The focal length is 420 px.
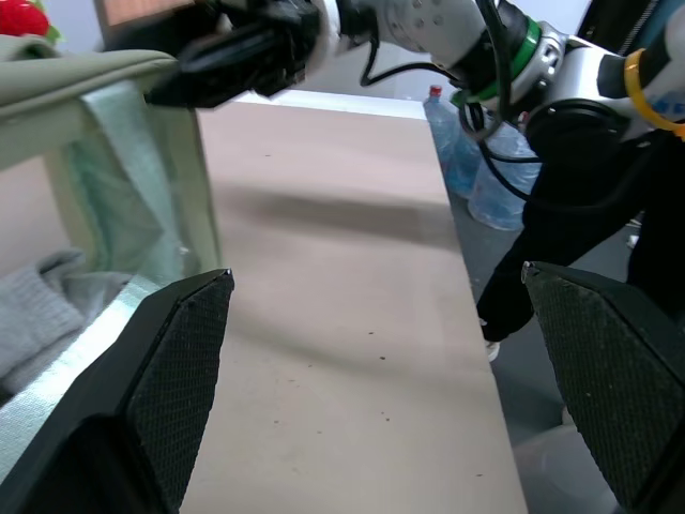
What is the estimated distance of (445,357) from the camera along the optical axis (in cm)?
25.3

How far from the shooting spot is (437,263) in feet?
1.078

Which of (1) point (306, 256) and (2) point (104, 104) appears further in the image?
(1) point (306, 256)

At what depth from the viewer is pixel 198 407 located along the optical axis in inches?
3.01

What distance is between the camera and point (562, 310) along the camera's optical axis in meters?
0.086

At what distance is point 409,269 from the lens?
32.1 cm

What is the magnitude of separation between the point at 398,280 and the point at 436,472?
0.143m

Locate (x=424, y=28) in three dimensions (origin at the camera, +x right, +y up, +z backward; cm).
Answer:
(5.3, 15.3, -27.9)

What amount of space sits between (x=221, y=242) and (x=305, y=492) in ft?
0.666

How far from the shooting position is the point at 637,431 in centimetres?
6.4

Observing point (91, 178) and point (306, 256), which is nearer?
point (91, 178)

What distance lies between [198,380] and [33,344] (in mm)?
180

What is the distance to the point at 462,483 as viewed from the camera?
0.624 feet

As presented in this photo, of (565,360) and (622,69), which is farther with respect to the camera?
(622,69)

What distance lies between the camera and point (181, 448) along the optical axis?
6.9 centimetres

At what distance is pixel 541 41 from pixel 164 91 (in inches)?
9.78

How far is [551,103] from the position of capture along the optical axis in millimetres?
294

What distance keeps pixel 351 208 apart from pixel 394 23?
15.8cm

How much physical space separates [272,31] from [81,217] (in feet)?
0.459

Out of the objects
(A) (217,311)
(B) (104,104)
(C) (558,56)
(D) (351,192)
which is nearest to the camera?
(A) (217,311)

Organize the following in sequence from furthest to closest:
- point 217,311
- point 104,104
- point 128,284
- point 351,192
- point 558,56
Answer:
point 351,192 > point 558,56 > point 128,284 > point 104,104 > point 217,311

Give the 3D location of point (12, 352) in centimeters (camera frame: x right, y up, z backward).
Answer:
(-16.0, -4.6, -19.9)

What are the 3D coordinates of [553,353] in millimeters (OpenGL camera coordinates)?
(44, -21, -89)
